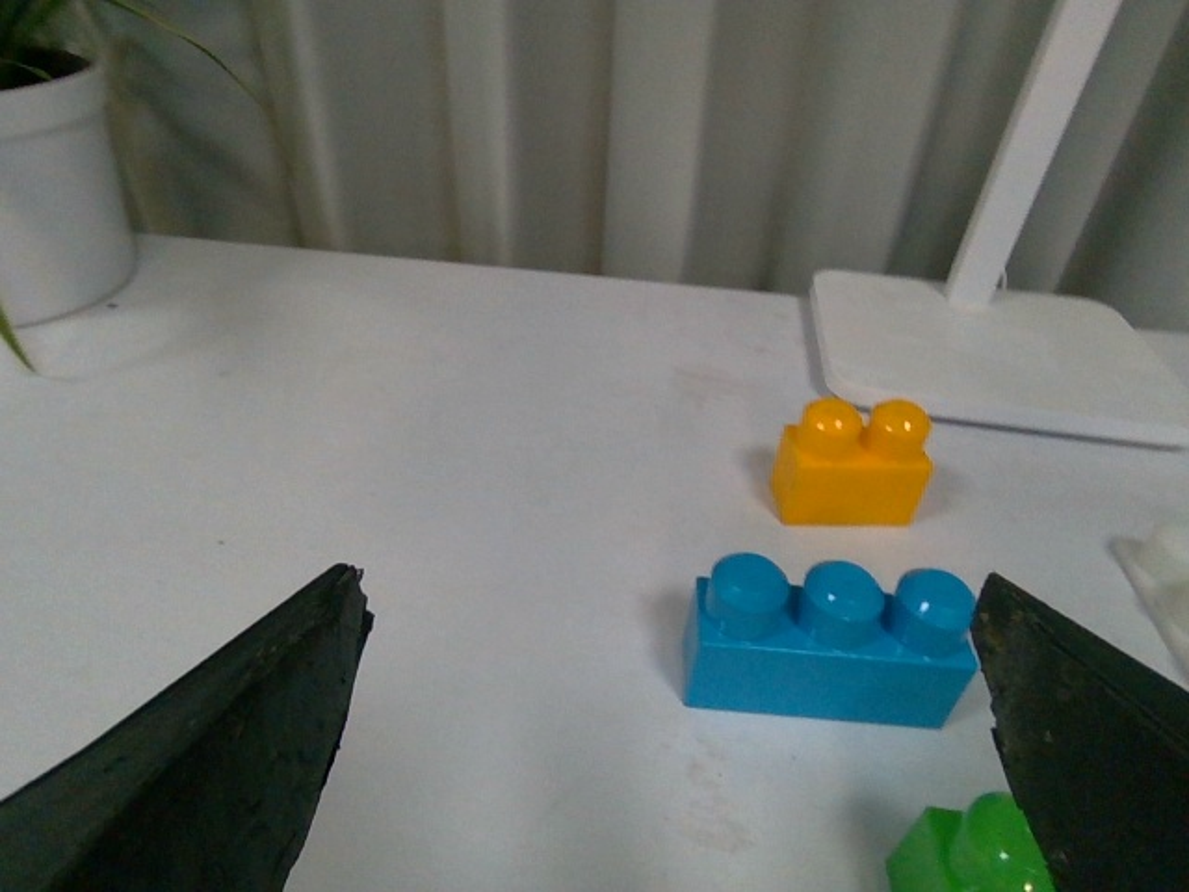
In which horizontal direction must the yellow block at (851, 465) be translated to be centred in the frame?
=> left
Considering only the vertical axis of the image, is the yellow block at (851, 465) down or up from the blue three-stud brick at (825, 642)?
=> up
Seen from the camera, does the green brick at (966, 853) have to move closer or farther to get over to the lamp stand at (996, 355)?
=> farther
The blue three-stud brick at (825, 642) stays put while the lamp stand at (996, 355) is moved to it. Is that move closer to the camera or farther from the camera?
=> closer
Which direction in the image, down or up, should the yellow block at (851, 465) be moved toward the green brick at (966, 853)?
=> down
quick depth q: does the yellow block at (851, 465) need to go farther from the cam or closer to the cam to get to the green brick at (966, 853)?
=> closer
Starting from the lamp stand at (996, 355), which way in the image do you go to reach the green brick at (966, 853): up or down?
=> down
